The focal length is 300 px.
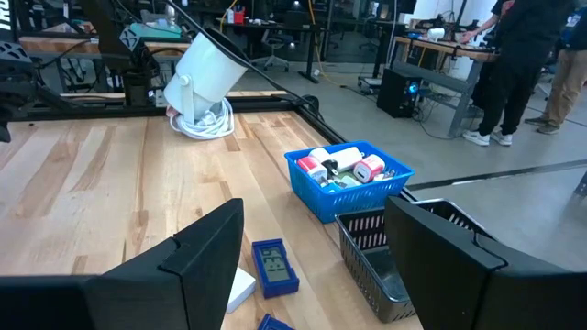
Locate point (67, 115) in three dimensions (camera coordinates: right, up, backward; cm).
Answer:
(-47.1, 10.3, -61.9)

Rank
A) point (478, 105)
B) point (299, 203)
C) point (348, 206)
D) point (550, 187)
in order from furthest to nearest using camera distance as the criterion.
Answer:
point (478, 105)
point (550, 187)
point (299, 203)
point (348, 206)

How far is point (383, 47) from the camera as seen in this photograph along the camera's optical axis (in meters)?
4.102

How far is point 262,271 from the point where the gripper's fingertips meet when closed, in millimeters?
212

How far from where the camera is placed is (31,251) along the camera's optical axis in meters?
0.309

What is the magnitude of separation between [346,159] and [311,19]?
3961 millimetres

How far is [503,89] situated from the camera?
2472mm

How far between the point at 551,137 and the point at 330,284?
4206mm

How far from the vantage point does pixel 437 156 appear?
264.8cm

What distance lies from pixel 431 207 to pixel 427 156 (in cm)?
249.6

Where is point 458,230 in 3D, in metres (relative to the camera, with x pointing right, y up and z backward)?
(0.042, -0.017, -0.075)

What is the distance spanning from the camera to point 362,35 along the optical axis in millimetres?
4363

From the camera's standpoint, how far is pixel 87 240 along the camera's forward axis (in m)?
0.330

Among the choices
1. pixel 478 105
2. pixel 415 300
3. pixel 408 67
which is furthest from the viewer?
pixel 408 67

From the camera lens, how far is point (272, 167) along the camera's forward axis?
51.4 centimetres

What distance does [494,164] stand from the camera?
2.591 m

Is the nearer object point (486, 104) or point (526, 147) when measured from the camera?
point (486, 104)

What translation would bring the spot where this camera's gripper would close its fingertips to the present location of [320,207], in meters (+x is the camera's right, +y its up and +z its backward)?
(0.025, -0.035, -0.267)

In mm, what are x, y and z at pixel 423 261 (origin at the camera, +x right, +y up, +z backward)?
(35, -26, -80)

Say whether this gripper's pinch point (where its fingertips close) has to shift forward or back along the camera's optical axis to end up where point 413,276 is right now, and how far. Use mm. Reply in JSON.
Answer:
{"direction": "back", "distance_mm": 23}

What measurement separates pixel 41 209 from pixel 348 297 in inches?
15.02

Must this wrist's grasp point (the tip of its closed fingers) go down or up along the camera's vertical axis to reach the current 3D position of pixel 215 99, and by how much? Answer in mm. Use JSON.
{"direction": "up", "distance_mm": 149}

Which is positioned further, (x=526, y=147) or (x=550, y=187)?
(x=526, y=147)

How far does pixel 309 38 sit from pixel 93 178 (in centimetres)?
417.2

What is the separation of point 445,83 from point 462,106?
30.3cm

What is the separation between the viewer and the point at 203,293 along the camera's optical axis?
0.230 feet

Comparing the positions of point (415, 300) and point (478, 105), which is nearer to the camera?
point (415, 300)
